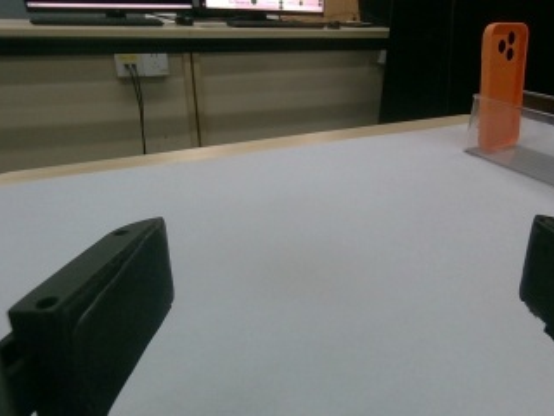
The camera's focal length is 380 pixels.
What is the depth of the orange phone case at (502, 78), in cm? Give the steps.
Real size ~ 15.8 cm
Edges: (500, 148), (505, 22)
Size in the image = sqrt((505 - 500)**2 + (148 - 22)**2) = 126 px
Depth = focal length * real size / size in the image = 380 * 15.8 / 126 = 47.7 cm
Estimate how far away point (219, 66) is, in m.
1.470
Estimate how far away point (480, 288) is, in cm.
25.3
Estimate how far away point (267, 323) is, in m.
0.220
